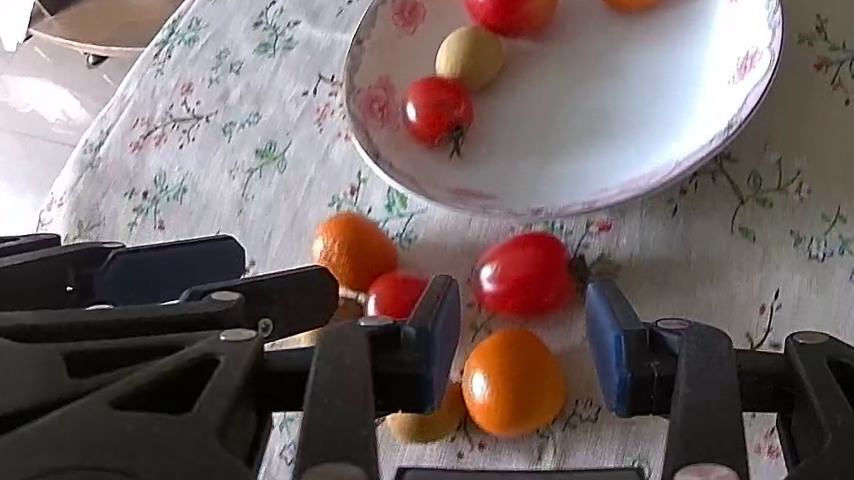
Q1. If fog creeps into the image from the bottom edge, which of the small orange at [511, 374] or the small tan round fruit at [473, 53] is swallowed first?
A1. the small orange

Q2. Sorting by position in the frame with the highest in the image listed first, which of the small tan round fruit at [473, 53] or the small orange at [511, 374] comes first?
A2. the small tan round fruit

